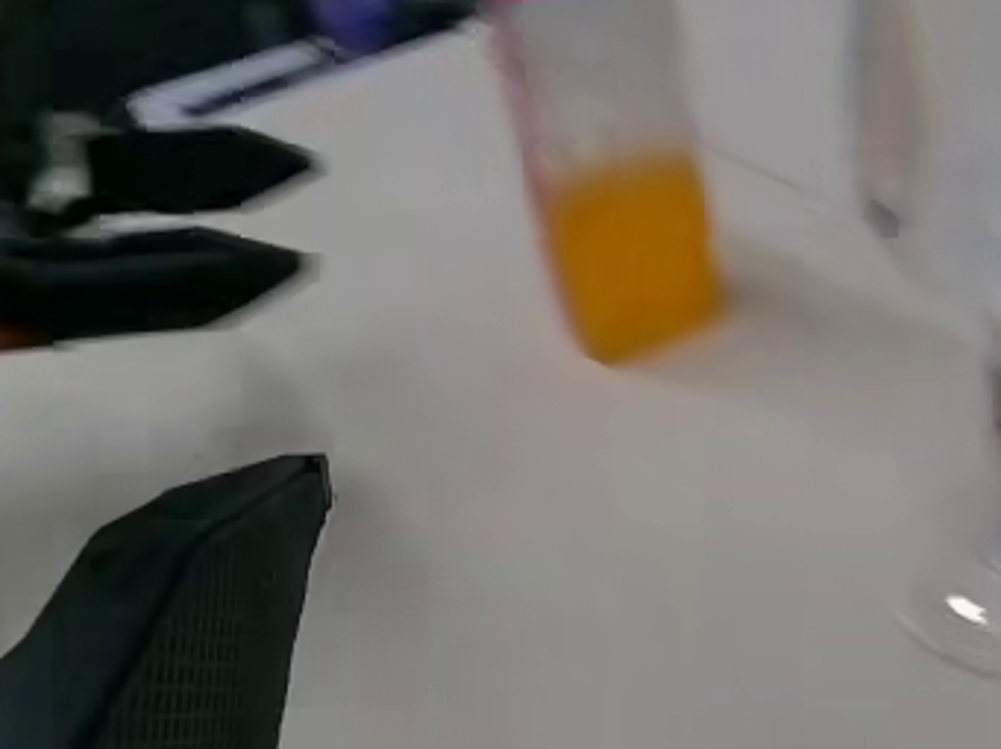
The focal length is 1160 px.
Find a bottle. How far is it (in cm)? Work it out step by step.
Pixel: (579, 4)
Endpoints: (517, 130), (682, 89)
Size in pixels = sqrt((682 - 517)**2 + (130 - 89)**2) = 170 px
True size ~ 5.6 cm
Distance from the camera = focal length * true size / size in pixels = 1160 * 5.6 / 170 = 38.2 cm
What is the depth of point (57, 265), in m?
0.31
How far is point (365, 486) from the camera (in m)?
0.38
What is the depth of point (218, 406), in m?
0.43
